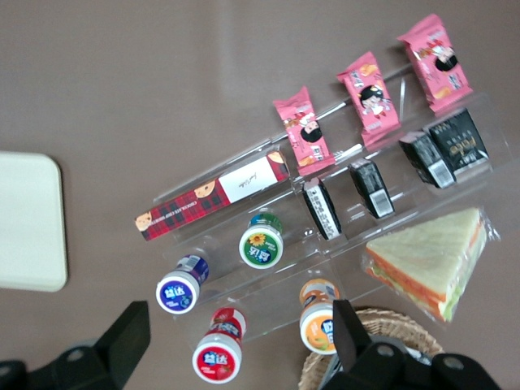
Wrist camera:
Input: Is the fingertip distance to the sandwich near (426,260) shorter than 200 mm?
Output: no
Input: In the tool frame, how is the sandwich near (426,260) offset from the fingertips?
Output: right by 181 mm, down by 37 mm and forward by 171 mm
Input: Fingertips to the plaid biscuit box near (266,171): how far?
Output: 289 mm
